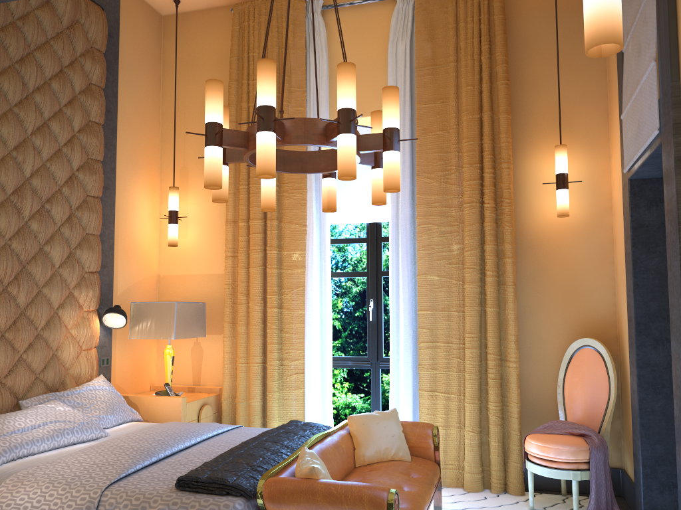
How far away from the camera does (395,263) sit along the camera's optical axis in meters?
4.77

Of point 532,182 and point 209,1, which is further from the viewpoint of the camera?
point 209,1

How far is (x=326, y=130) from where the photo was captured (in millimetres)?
2845

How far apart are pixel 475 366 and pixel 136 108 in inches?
143

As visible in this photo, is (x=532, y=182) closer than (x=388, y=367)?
Yes

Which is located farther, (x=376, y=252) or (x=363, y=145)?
(x=376, y=252)

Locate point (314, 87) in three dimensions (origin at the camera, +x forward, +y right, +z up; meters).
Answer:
(5.06, -0.23, 1.54)

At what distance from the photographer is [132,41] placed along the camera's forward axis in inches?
205

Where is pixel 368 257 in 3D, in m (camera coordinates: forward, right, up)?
(5.19, 0.24, 0.08)

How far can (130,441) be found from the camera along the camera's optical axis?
334 cm

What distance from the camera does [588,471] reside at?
373 centimetres

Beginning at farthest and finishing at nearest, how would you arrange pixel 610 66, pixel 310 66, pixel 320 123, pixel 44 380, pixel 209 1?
pixel 209 1, pixel 310 66, pixel 610 66, pixel 44 380, pixel 320 123

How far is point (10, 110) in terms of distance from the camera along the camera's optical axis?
3.82m

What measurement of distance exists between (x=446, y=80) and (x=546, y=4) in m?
0.98

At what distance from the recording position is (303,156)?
3408mm

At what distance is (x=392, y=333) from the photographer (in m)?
4.74

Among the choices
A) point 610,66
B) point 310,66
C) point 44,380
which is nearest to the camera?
point 44,380

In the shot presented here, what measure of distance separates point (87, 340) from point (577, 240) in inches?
149

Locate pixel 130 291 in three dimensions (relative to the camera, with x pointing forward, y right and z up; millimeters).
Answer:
(5077, -1812, -205)

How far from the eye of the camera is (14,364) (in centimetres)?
380

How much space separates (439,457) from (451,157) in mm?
2269

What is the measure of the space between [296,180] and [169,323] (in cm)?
157

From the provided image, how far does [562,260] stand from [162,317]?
3.14 meters
